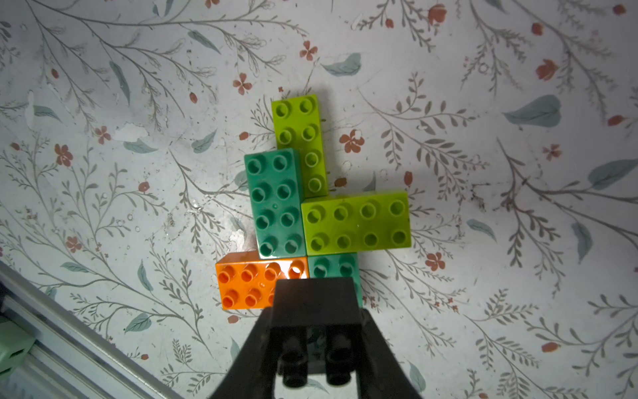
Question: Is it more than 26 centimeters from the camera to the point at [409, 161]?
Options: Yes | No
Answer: No

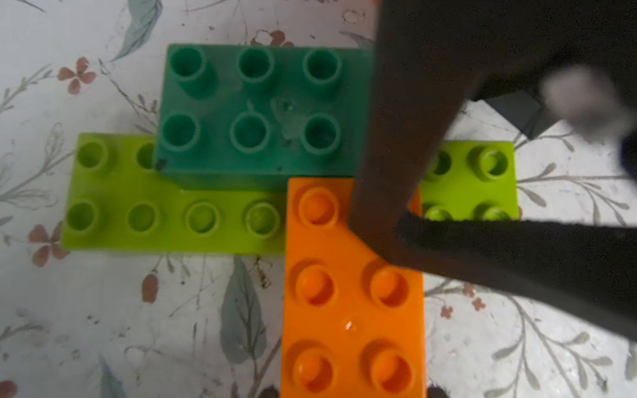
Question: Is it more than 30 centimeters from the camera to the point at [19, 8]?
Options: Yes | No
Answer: No

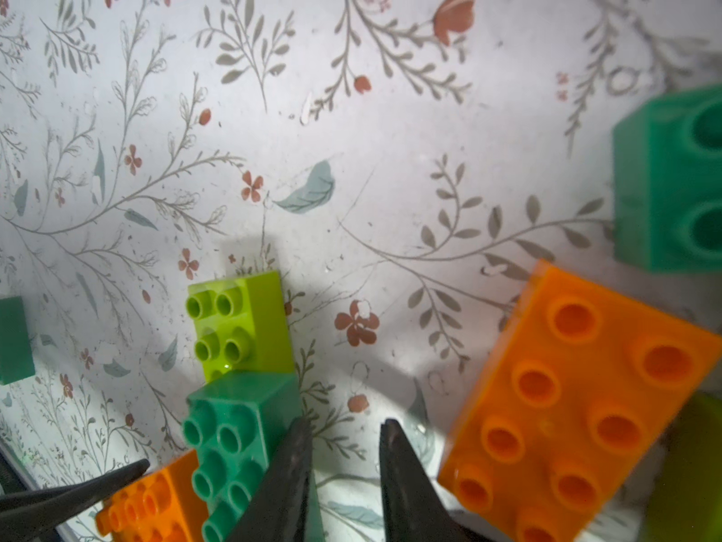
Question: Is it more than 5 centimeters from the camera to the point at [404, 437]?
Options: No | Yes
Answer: Yes

